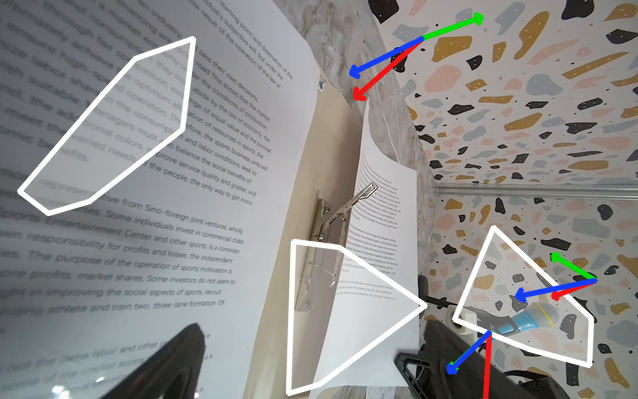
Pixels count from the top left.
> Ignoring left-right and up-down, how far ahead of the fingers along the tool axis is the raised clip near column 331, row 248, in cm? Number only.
12.4
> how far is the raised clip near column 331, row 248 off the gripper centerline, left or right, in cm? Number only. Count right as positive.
1.9
